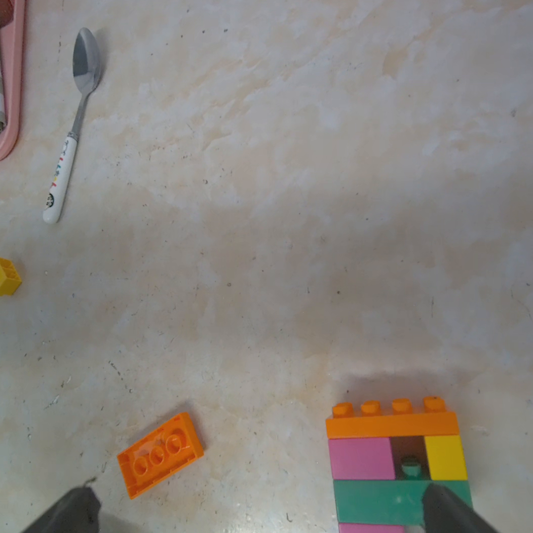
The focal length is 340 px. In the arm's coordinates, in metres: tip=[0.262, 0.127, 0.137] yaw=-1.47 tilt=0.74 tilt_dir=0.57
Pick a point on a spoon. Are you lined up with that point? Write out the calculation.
Spoon: pixel (86, 61)
Where the gripper would land if lowered vertically: (330, 434)
Offset right in the image ≈ -0.225 m
Offset up in the image ≈ 0.301 m
Image right, in the arm's axes = (cos(yaw), sin(yaw)) = (cos(-1.47), sin(-1.47)) = (0.101, -0.995)
Image up, in the arm's axes = (-sin(yaw), cos(yaw)) = (0.995, 0.101)
Move = offset right * image right + offset up * image up = -0.225 * (0.101, -0.995) + 0.301 * (0.995, 0.101) = (0.277, 0.254) m
New position = tip + move = (0.262, 0.127) + (0.277, 0.254) = (0.539, 0.381) m
Length of the move = sqrt(0.277^2 + 0.254^2) = 0.376 m
Lined up (within 0.02 m)? 0.376 >= 0.02, so no
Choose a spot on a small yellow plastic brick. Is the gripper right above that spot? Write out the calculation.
Small yellow plastic brick: pixel (1, 274)
Where the gripper would land if lowered vertically: (330, 434)
Offset right in the image ≈ -0.315 m
Offset up in the image ≈ 0.114 m
Image right, in the arm's axes = (cos(yaw), sin(yaw)) = (cos(-1.47), sin(-1.47)) = (0.101, -0.995)
Image up, in the arm's axes = (-sin(yaw), cos(yaw)) = (0.995, 0.101)
Move = offset right * image right + offset up * image up = -0.315 * (0.101, -0.995) + 0.114 * (0.995, 0.101) = (0.082, 0.325) m
New position = tip + move = (0.262, 0.127) + (0.082, 0.325) = (0.344, 0.452) m
Length of the move = sqrt(0.082^2 + 0.325^2) = 0.335 m
Lined up (within 0.02 m)? 0.335 >= 0.02, so no
